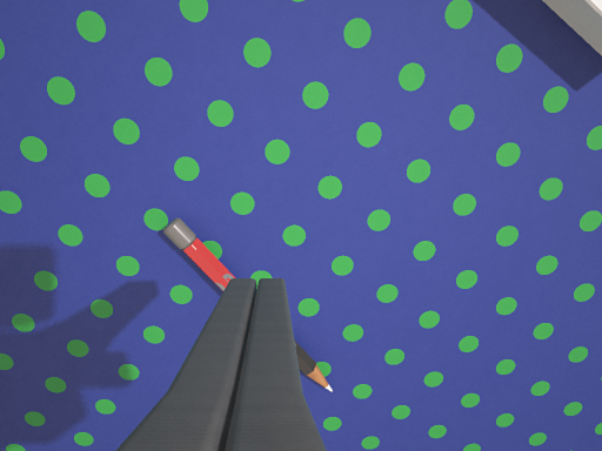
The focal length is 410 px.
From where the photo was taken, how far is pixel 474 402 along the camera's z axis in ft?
0.76

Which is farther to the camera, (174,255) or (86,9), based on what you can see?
(174,255)

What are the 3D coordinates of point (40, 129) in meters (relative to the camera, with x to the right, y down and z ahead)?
(-0.108, -0.040, 0.168)

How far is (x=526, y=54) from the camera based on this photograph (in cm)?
16.5

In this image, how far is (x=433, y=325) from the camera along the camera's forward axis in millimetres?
212

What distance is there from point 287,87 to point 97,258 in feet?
0.39

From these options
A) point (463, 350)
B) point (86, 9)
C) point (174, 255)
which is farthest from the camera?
point (463, 350)

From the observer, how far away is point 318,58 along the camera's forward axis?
0.16 meters

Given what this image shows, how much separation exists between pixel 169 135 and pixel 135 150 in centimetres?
1.6

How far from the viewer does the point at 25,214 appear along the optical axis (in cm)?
18.1

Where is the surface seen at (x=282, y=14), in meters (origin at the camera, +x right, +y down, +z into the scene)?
(-0.007, -0.081, 0.156)

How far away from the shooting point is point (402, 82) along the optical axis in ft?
0.55

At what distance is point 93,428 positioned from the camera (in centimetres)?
22.8

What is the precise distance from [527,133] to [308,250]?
0.11 metres

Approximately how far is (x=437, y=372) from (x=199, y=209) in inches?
6.14

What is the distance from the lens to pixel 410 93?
0.553 ft
